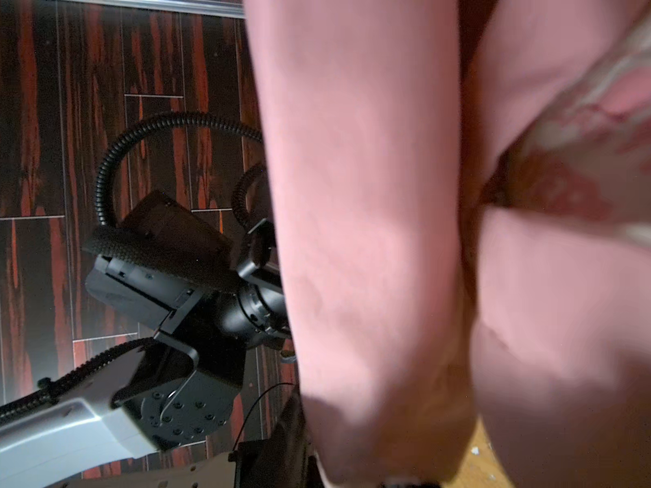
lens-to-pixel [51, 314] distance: 54.2 centimetres
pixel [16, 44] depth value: 54.1 centimetres
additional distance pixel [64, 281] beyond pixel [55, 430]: 36.3 centimetres
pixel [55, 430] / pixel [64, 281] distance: 49.4 centimetres
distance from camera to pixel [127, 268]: 16.0 centimetres
